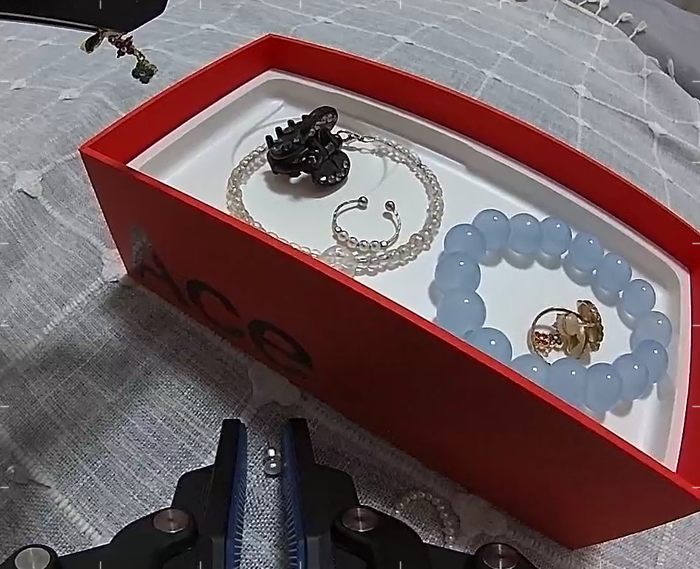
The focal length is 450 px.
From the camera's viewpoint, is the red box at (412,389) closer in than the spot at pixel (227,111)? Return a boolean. True
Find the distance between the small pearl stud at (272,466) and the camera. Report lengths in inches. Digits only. 4.5
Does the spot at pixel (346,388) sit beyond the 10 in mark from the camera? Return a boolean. False
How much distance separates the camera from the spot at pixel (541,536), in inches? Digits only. 4.3
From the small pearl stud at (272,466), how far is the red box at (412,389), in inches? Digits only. 1.8
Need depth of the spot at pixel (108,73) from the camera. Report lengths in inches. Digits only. 9.6
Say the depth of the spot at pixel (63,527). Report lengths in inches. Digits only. 3.5
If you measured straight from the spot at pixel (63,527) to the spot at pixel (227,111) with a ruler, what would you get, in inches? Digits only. 5.5
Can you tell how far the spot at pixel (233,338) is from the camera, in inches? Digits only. 5.2
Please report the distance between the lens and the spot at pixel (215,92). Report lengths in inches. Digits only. 5.6
